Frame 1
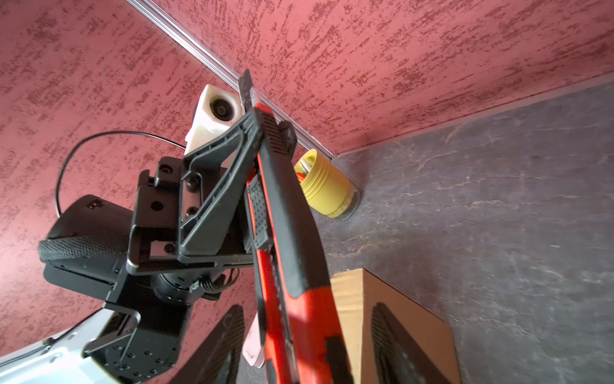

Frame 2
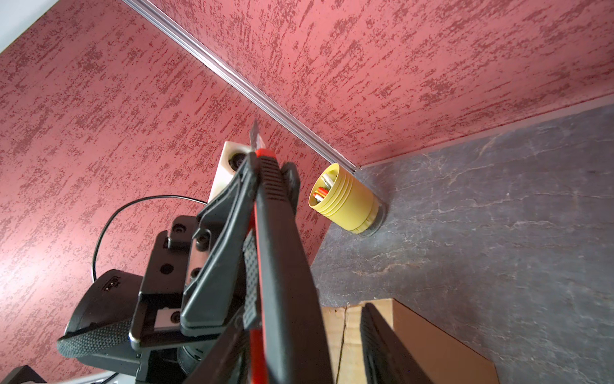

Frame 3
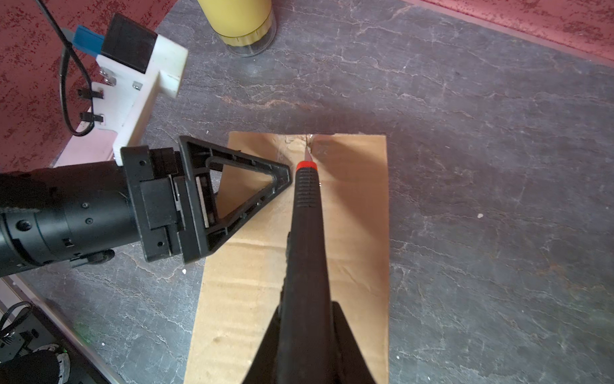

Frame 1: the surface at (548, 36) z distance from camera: 296 millimeters
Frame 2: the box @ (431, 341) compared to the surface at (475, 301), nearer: the box @ (431, 341)
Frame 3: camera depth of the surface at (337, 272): 154 millimeters
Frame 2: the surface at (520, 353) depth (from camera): 242 millimeters
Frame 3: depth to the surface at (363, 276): 152 millimeters
